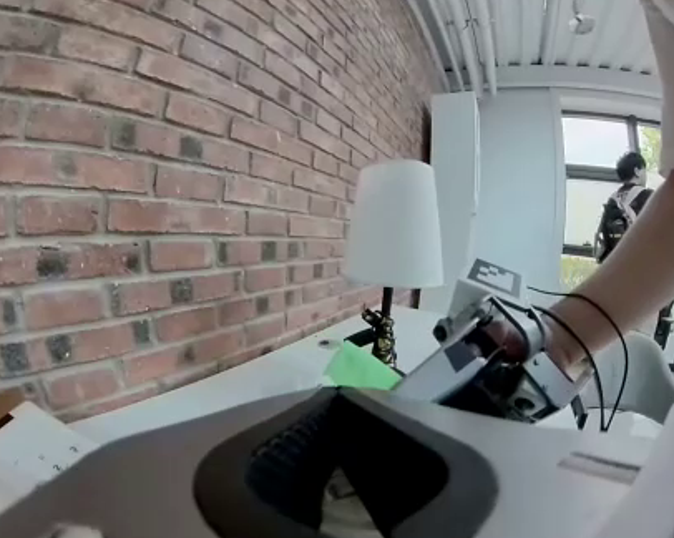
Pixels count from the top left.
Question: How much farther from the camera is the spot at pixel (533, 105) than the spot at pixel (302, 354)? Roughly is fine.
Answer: 1.39 m.

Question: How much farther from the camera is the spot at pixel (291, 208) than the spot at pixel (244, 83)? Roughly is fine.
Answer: 0.17 m.

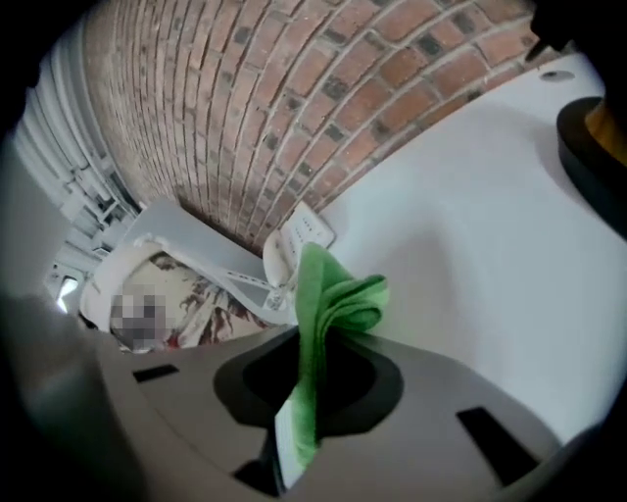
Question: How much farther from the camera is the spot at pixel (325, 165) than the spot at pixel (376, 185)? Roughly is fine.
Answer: 0.09 m.

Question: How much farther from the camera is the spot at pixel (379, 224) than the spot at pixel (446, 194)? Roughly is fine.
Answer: 0.07 m.

